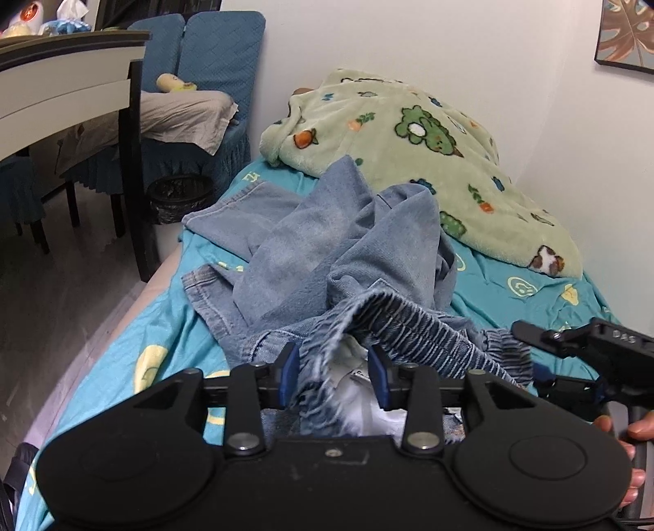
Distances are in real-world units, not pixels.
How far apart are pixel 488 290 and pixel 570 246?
1.150 feet

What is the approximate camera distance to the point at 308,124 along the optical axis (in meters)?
0.648

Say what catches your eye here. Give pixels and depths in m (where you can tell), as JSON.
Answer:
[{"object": "turquoise bedsheet", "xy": [511, 295], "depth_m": 0.505}, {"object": "table", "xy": [74, 74]}]

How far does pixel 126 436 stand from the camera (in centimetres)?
5.2

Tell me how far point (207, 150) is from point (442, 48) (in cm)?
96.1

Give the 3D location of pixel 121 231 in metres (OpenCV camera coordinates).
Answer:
(-0.817, -0.187, 0.944)

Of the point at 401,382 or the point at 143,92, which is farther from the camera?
the point at 143,92

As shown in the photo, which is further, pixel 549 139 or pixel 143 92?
pixel 549 139

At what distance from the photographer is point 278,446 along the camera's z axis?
5.8 cm

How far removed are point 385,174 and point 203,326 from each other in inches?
19.44

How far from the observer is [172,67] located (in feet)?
2.769

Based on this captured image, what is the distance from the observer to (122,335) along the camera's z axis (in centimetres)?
26.8

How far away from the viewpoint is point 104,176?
75.6cm

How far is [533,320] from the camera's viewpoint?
0.449 m

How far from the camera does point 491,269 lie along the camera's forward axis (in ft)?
1.857

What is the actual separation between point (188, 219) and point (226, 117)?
54.1cm

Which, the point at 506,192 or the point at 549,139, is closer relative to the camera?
the point at 506,192

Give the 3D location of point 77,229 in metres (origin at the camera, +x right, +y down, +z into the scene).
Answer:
(-1.091, -0.218, 0.927)
